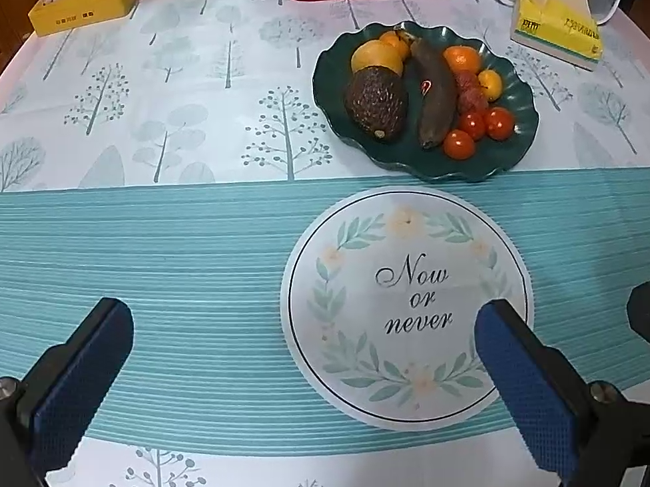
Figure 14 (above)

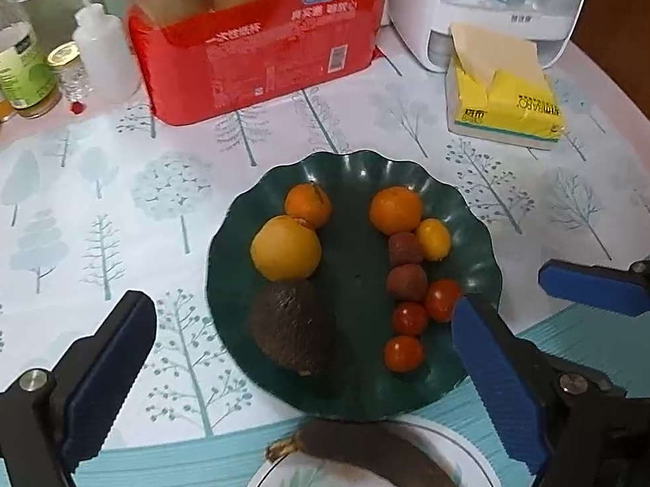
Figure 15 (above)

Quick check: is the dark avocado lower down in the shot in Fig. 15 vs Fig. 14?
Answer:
yes
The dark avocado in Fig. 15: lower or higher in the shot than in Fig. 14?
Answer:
lower
